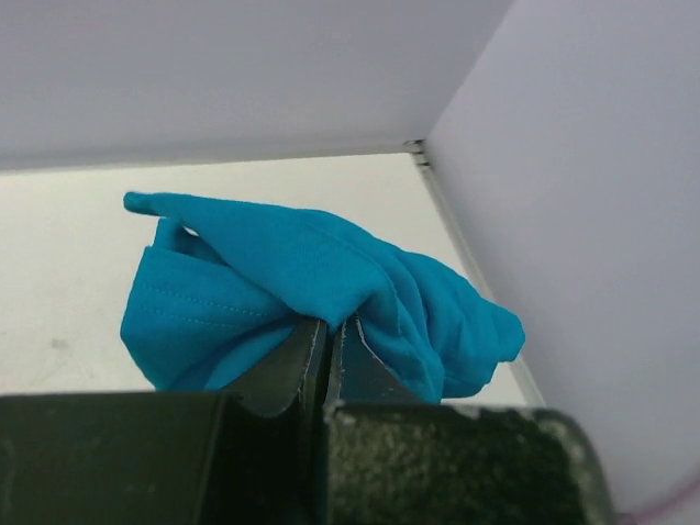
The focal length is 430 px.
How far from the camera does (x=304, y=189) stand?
0.736 metres

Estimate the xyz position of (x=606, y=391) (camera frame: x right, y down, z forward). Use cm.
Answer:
(38.2, 19.2, 63.8)

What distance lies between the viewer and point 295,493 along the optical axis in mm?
65

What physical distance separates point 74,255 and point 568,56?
0.724 metres

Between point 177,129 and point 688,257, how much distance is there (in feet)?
2.304

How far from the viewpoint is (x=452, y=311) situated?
166mm

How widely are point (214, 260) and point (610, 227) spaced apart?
1.987 feet

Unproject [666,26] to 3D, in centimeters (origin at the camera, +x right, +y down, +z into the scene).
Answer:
(36.0, -26.8, 49.3)

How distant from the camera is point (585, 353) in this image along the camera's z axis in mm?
658

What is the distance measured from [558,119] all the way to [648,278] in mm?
254

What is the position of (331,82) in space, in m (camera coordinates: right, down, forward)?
(-0.029, -0.277, 0.666)

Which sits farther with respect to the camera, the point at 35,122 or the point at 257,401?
the point at 35,122

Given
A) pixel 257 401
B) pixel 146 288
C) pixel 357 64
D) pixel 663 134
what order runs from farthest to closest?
1. pixel 357 64
2. pixel 663 134
3. pixel 146 288
4. pixel 257 401

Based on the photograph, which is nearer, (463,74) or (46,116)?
(46,116)

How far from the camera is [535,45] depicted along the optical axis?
63.8 centimetres

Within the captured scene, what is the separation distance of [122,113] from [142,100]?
0.114 ft

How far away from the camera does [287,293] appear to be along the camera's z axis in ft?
0.410

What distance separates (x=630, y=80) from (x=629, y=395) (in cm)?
42.4

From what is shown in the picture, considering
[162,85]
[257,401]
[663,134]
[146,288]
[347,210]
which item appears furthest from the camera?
[347,210]

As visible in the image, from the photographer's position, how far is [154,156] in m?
0.665

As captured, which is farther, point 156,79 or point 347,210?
point 347,210

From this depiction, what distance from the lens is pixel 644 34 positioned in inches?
20.18

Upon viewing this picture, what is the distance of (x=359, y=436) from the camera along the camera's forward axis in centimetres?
3.1
